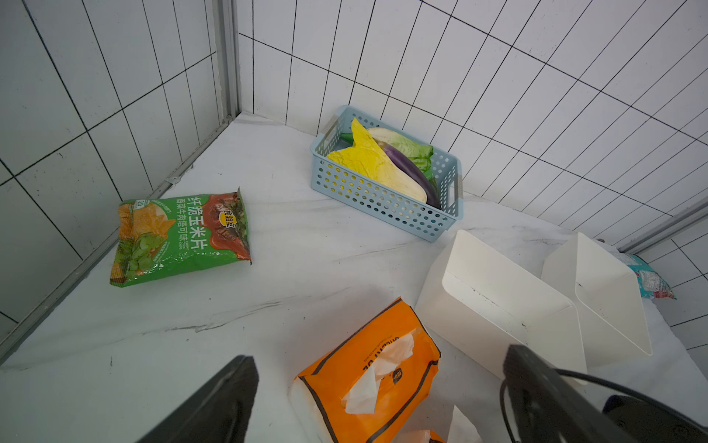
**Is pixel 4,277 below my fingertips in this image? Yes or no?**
No.

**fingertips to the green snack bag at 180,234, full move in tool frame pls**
229 mm left, 62 mm down, 204 mm forward.

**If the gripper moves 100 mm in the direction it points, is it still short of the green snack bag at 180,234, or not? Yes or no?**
Yes.

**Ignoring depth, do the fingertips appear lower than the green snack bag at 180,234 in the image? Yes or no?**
Yes.

